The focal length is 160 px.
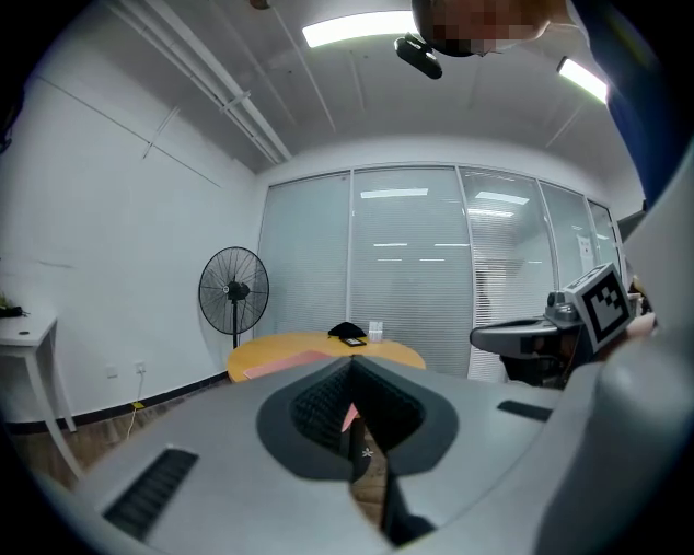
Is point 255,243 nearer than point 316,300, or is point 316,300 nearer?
point 316,300

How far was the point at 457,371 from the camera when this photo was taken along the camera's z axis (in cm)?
110.9

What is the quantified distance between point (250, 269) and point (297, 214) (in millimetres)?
728

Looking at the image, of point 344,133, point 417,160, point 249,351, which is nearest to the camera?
point 249,351

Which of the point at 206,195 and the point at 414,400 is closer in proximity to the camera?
the point at 414,400

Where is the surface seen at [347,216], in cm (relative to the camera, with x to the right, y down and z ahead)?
(0.5, -57.1, 148.3)

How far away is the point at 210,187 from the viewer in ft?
3.999

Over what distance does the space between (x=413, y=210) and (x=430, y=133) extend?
107.5 cm

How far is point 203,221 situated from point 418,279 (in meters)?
1.977

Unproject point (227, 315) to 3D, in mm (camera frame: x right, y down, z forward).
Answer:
(-1019, 326, 1210)

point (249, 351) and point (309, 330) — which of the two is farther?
point (309, 330)

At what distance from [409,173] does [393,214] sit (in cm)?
48.5

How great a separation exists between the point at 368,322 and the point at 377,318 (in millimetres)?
81

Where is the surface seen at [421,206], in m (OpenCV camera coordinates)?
(0.667, -0.635, 1.333)

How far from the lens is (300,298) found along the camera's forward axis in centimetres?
149.0

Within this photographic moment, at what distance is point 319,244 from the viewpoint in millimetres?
1510

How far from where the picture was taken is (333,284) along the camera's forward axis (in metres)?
1.439

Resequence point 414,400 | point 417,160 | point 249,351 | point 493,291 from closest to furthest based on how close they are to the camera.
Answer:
point 414,400, point 249,351, point 493,291, point 417,160

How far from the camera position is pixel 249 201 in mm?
1729

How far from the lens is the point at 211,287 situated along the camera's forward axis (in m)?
1.100

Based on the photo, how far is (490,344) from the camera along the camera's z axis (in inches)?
5.67

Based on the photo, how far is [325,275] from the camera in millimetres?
1463

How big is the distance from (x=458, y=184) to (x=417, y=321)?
52.18 inches
